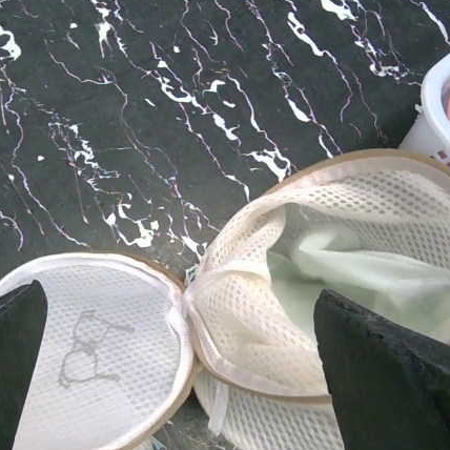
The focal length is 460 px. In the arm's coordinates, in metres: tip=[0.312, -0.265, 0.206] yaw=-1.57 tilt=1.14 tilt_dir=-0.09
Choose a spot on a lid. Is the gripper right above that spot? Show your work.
Lid: pixel (111, 373)
Going straight down, the gripper lands at: (131, 332)
Error right in the picture ≈ -0.012 m
Error up in the picture ≈ -0.027 m
Picture right, in the arm's axes = (cos(yaw), sin(yaw)) = (cos(-1.57), sin(-1.57)) = (0.001, -1.000)
Picture up, in the arm's axes = (-sin(yaw), cos(yaw)) = (1.000, 0.001)
Move = error right * picture right + error up * picture up = -0.012 * (0.001, -1.000) + (-0.027) * (1.000, 0.001) = (-0.027, 0.012) m
Target = tip + move = (0.312, -0.265) + (-0.027, 0.012) = (0.285, -0.253) m
Distance to move = sqrt((-0.027)^2 + 0.012^2) = 0.030 m
Lined up (within 0.02 m)? 0.030 >= 0.02, so no
